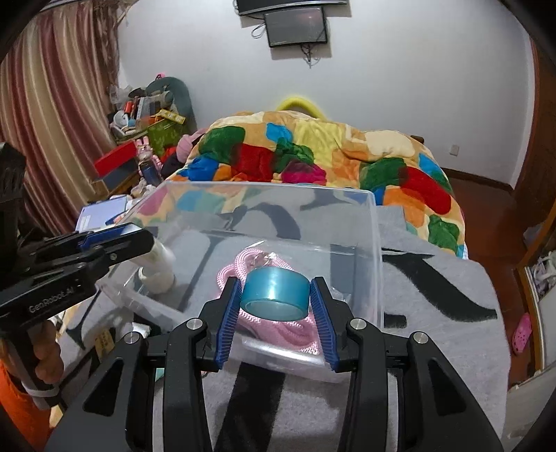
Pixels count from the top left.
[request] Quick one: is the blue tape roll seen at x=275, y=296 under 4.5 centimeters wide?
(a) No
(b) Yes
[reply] b
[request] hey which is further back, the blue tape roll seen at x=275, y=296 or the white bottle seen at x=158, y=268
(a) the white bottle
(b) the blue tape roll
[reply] a
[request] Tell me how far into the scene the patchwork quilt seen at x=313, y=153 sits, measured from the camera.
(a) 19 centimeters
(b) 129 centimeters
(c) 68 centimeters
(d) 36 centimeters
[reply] c
